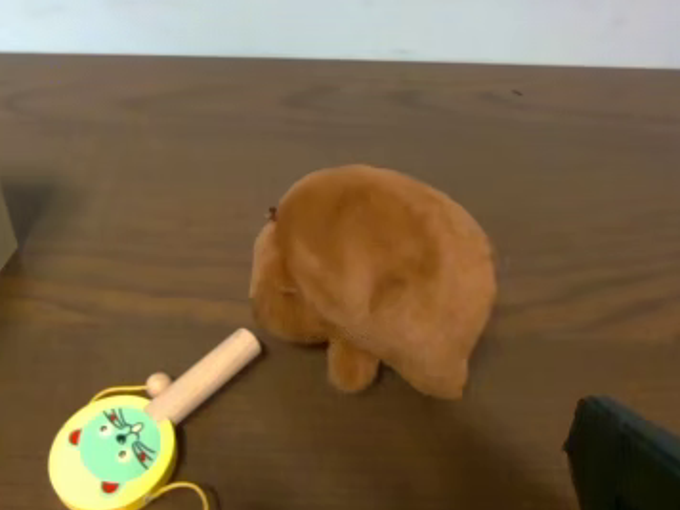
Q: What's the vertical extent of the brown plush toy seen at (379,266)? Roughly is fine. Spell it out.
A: nine centimetres
